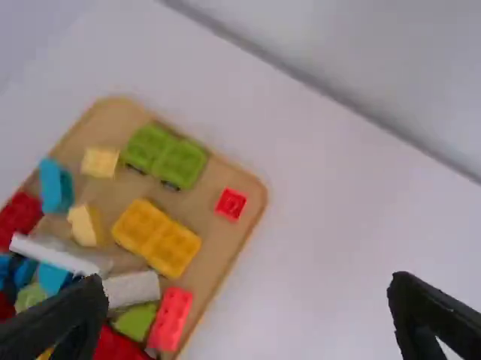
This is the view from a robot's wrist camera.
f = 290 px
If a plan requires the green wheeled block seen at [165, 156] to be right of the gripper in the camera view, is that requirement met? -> No
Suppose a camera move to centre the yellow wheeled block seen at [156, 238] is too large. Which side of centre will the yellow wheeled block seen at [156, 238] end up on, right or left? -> Right
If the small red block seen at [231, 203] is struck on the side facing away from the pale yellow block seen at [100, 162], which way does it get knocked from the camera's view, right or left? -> Left
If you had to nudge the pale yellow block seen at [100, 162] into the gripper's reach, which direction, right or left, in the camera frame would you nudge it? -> Right
